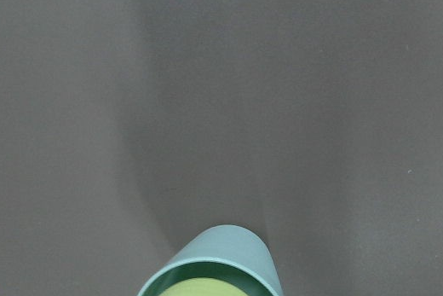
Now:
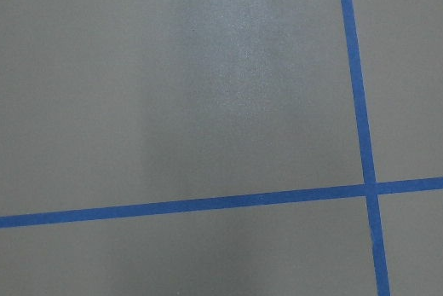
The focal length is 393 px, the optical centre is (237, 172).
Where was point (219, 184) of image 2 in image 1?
out of view
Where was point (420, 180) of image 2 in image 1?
out of view
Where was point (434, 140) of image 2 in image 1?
out of view
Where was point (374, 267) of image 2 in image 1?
out of view
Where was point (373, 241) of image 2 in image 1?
out of view
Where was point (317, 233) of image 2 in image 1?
out of view
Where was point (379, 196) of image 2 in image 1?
out of view
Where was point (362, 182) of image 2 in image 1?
out of view
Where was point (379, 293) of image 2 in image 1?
out of view
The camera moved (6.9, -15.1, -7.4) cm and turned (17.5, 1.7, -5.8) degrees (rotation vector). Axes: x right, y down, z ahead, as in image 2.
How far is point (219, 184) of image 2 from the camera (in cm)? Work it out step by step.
Match in image 1: out of view, so can't triangulate
Estimated depth: about 34.0 cm
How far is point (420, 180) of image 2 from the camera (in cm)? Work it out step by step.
Match in image 1: out of view, so can't triangulate
Estimated depth: about 33.2 cm
